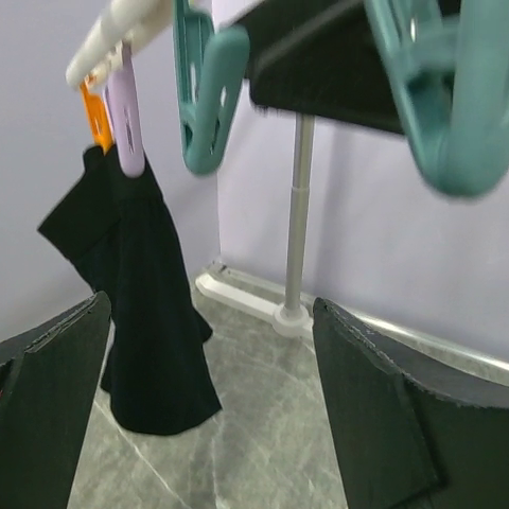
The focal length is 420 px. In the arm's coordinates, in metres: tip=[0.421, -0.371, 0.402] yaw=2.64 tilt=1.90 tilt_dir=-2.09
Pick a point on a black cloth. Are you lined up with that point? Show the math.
Black cloth: pixel (148, 318)
Spot straight below the gripper: below the picture
Error right in the picture ≈ -0.052 m
Error up in the picture ≈ 0.105 m
Picture right, in the arm's axes = (cos(yaw), sin(yaw)) = (cos(2.64), sin(2.64)) = (-0.877, 0.481)
Picture up, in the arm's axes = (-sin(yaw), cos(yaw)) = (-0.481, -0.877)
Move = error right · picture right + error up · picture up = -0.052 · (-0.877, 0.481) + 0.105 · (-0.481, -0.877) = (-0.005, -0.117) m
Goal = tip + move = (0.421, -0.371) + (-0.005, -0.117) = (0.416, -0.488) m
Length of the move = √((-0.005)² + (-0.117)²) = 0.117 m
Lined up (within 0.02 m)? 0.117 ≥ 0.02, so no
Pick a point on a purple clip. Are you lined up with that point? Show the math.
Purple clip: pixel (128, 117)
Spot straight below the gripper: below the picture
Error right in the picture ≈ -0.052 m
Error up in the picture ≈ 0.131 m
Picture right, in the arm's axes = (cos(yaw), sin(yaw)) = (cos(2.64), sin(2.64)) = (-0.877, 0.481)
Picture up, in the arm's axes = (-sin(yaw), cos(yaw)) = (-0.481, -0.877)
Move = error right · picture right + error up · picture up = -0.052 · (-0.877, 0.481) + 0.131 · (-0.481, -0.877) = (-0.017, -0.140) m
Goal = tip + move = (0.421, -0.371) + (-0.017, -0.140) = (0.404, -0.511) m
Length of the move = √((-0.017)² + (-0.140)²) = 0.141 m
Lined up (within 0.02 m)? 0.141 ≥ 0.02, so no
